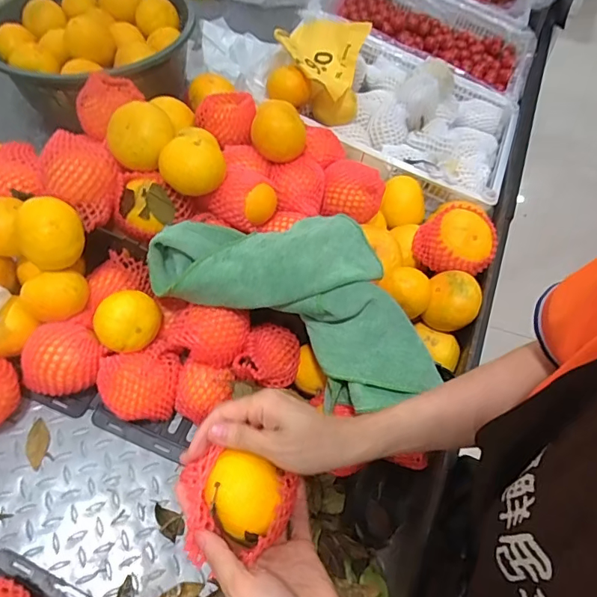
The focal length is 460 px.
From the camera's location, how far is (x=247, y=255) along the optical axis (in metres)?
0.47

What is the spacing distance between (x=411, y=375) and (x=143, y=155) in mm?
367

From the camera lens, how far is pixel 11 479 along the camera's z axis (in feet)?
1.56

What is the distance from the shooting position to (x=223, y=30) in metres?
0.81

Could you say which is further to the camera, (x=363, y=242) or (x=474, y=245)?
(x=474, y=245)

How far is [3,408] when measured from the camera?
466 mm

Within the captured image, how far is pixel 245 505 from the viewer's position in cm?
33.7

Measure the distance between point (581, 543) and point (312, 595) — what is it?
0.18m

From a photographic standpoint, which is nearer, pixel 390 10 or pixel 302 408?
pixel 302 408

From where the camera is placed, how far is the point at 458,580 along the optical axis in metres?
0.35

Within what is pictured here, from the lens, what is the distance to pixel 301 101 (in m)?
0.71

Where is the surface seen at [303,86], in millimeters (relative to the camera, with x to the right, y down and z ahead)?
(7, -315, 690)

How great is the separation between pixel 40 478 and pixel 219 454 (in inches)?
9.98

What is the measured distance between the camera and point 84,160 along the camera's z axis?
0.50 metres

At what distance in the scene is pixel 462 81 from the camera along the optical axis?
33.51 inches

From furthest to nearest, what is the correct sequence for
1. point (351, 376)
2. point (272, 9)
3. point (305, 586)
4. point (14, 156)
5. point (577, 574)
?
point (272, 9)
point (14, 156)
point (351, 376)
point (305, 586)
point (577, 574)

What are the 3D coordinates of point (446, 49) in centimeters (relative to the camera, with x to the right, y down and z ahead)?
(30.6, -51.7, 96.2)

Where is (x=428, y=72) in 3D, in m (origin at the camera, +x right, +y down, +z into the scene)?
(0.209, -0.364, 0.749)

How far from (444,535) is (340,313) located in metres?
0.21

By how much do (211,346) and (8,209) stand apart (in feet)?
0.86

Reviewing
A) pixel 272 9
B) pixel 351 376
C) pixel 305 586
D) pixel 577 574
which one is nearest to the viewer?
pixel 577 574

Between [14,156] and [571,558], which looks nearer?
[571,558]

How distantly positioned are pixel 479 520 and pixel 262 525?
6.28 inches
